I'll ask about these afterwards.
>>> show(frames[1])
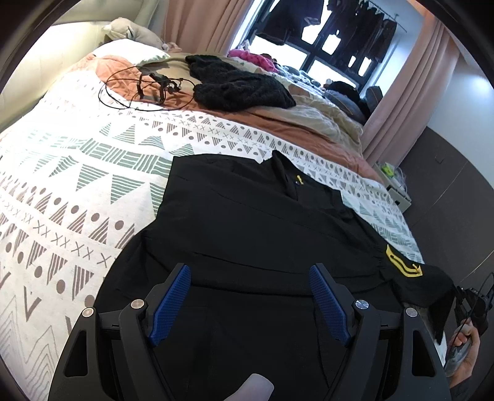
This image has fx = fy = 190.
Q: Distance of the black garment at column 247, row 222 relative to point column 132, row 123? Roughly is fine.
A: approx. 16 in
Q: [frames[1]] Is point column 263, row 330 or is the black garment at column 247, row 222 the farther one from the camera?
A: the black garment at column 247, row 222
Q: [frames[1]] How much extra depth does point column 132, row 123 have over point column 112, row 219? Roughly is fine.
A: approx. 6 in
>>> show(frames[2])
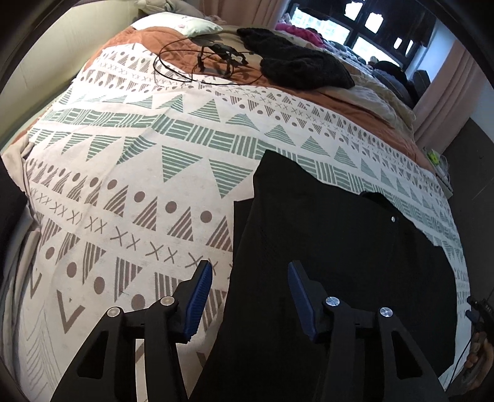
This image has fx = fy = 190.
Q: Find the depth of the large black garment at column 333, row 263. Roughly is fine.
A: approx. 8 in
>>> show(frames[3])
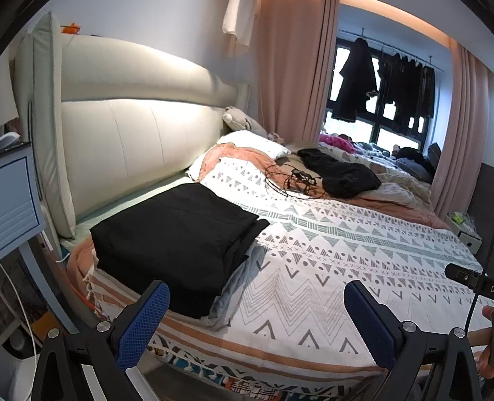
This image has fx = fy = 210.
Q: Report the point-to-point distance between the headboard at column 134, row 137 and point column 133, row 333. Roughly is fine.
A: approx. 30 in
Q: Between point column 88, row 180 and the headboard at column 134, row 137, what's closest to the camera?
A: point column 88, row 180
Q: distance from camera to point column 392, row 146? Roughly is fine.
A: approx. 87 in
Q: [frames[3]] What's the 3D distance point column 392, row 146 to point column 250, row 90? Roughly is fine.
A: approx. 77 in
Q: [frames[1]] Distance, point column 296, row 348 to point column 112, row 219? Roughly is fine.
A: approx. 12 in
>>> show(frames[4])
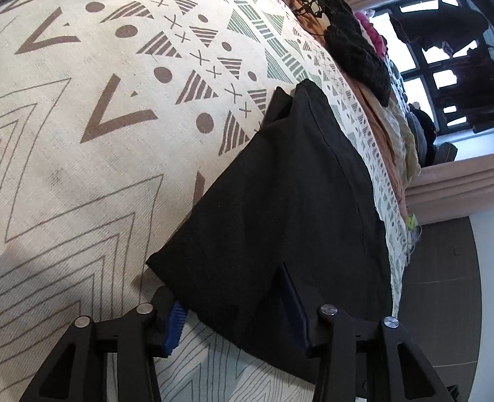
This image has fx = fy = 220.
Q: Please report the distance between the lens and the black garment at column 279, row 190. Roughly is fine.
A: approx. 6 in
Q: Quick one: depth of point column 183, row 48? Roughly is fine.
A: approx. 6 in
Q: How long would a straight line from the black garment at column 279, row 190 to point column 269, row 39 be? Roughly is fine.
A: approx. 11 in
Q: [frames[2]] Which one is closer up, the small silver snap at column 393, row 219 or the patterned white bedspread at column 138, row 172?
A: the patterned white bedspread
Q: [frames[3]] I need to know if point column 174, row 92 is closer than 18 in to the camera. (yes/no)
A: no
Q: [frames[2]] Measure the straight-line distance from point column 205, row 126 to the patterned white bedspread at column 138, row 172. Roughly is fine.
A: approx. 6 in
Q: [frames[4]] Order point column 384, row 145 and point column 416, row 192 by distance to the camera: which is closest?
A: point column 384, row 145
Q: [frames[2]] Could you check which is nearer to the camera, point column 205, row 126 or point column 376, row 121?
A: point column 205, row 126
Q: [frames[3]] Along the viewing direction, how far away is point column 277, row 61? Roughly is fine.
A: approx. 60 in
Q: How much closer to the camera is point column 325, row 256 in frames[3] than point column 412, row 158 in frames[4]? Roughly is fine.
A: 17 in
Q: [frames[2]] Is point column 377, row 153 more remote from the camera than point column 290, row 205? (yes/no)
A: yes
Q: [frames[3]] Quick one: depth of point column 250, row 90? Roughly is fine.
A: approx. 67 in
